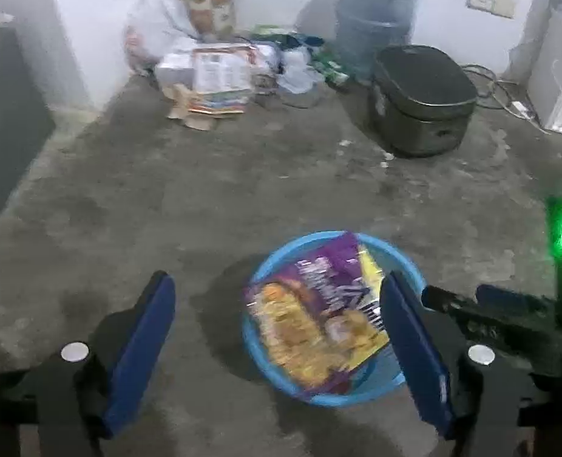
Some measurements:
Work out how far the grey concrete floor located at (164, 205) is from the dark cooker located at (422, 98). That's roughly 26.2 inches.
I want to know how far the spot at pixel (10, 6) is from the camera. Close to 30.5 inches.
Distance of the spot at pixel (275, 245) from the lens? 31.8 inches or so.
What's the distance to the spot at pixel (476, 78) from the camera position? The spot at pixel (476, 78) sits about 46.5 inches away.
